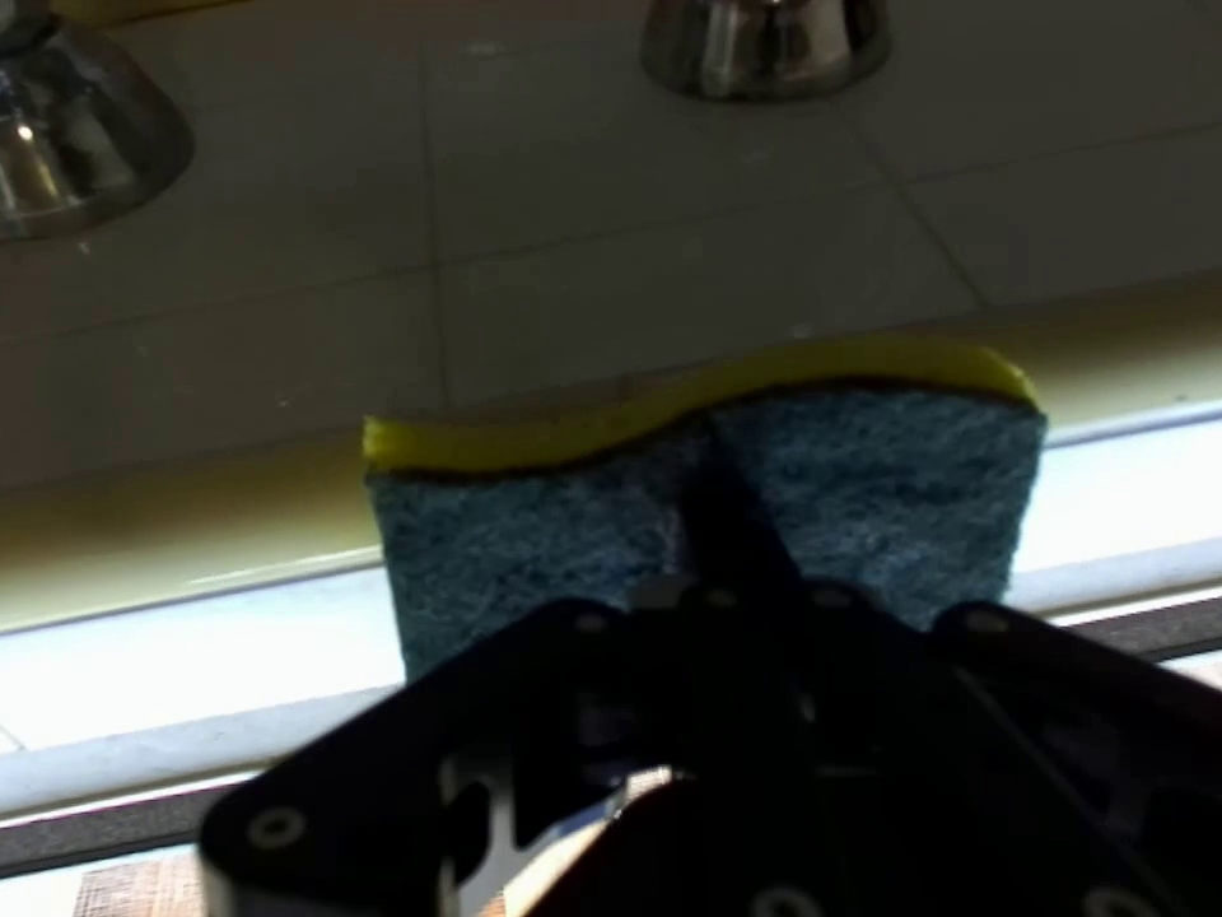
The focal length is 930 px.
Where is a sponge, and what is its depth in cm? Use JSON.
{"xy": [513, 548], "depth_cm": 16.4}
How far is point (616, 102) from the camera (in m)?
0.260
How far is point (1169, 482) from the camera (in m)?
0.197
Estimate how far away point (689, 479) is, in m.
0.159
